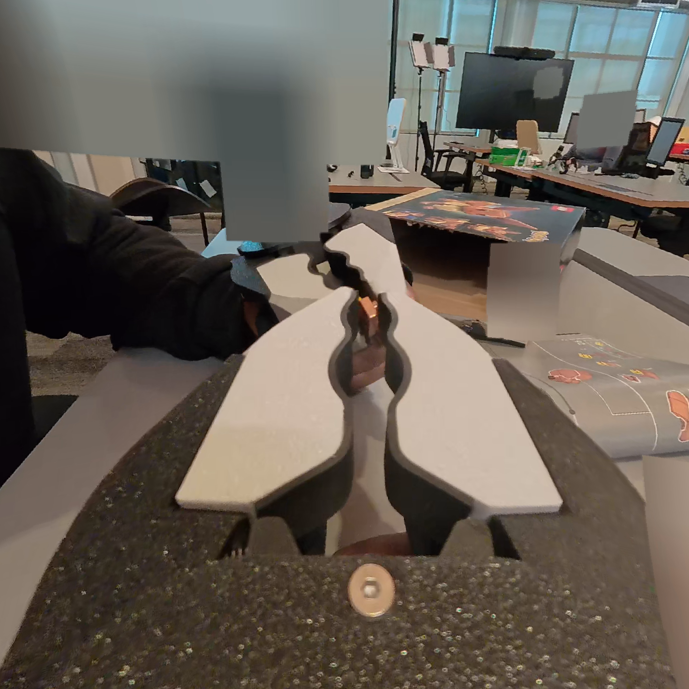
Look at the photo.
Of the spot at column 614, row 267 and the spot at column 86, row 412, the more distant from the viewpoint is the spot at column 614, row 267.
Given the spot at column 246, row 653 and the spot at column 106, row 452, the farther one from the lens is the spot at column 106, row 452.
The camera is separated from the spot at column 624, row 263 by 563 millimetres.
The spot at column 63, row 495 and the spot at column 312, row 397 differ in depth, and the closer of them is the spot at column 312, row 397.
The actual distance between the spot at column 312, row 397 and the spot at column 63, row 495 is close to 213 millimetres.
